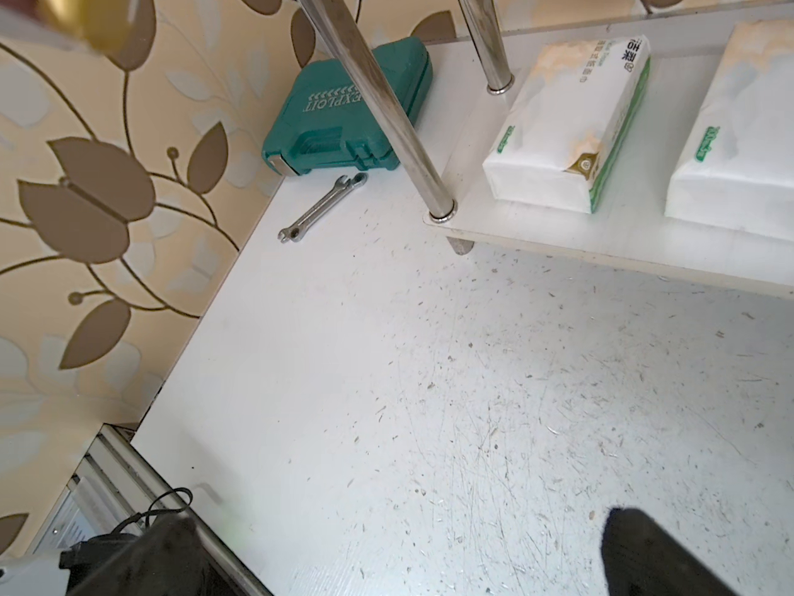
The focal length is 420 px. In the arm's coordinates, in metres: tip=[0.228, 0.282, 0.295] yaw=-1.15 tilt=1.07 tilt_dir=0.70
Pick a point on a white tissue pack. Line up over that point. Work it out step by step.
White tissue pack: pixel (774, 148)
Going straight down, the gripper lands at: (568, 566)
Gap right in the picture ~ 0.172 m
Gap up in the picture ~ 0.199 m
Picture right, in the arm's axes = (cos(yaw), sin(yaw)) = (cos(-1.15), sin(-1.15)) = (0.408, -0.913)
Picture up, in the arm's axes = (-sin(yaw), cos(yaw)) = (0.913, 0.408)
Move = gap right * picture right + gap up * picture up = 0.172 * (0.408, -0.913) + 0.199 * (0.913, 0.408) = (0.252, -0.076) m
New position = tip + move = (0.228, 0.282) + (0.252, -0.076) = (0.480, 0.206) m
Length of the move = sqrt(0.252**2 + (-0.076)**2) = 0.263 m
Lined up to begin with (within 0.02 m)? 0.263 >= 0.02, so no
